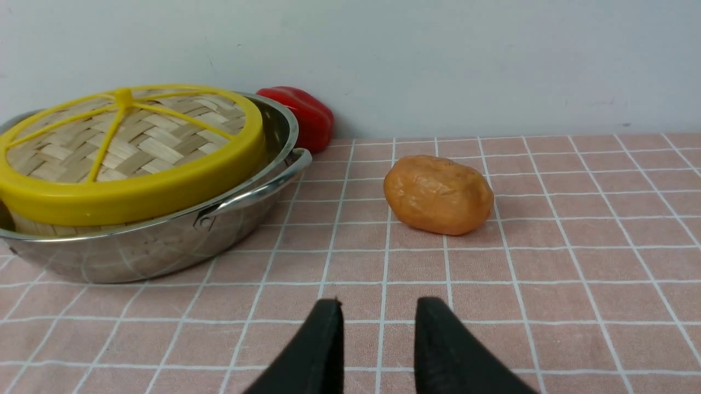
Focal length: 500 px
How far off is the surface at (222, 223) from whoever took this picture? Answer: 15 inches
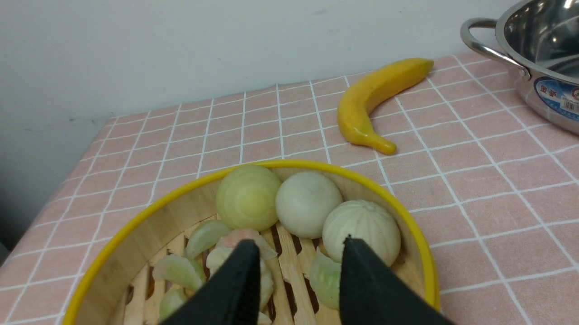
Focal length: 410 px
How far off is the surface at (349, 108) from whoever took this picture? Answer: 17 inches
